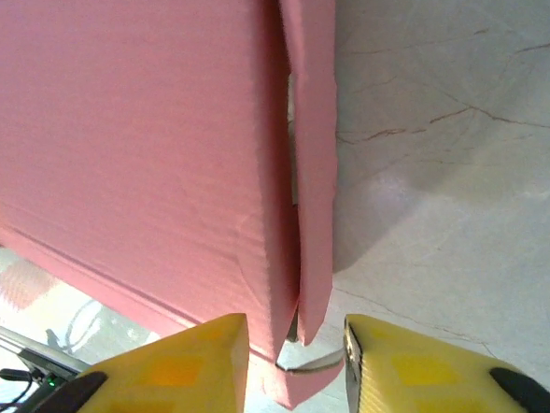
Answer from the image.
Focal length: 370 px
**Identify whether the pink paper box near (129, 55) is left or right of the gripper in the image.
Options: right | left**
left

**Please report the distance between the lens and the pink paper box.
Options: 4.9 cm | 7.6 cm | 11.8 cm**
11.8 cm

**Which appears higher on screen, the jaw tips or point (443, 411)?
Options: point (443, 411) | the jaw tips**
the jaw tips

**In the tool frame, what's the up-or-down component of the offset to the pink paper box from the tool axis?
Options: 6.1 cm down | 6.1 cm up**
6.1 cm up

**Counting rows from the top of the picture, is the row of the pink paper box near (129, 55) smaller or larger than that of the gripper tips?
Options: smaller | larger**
smaller

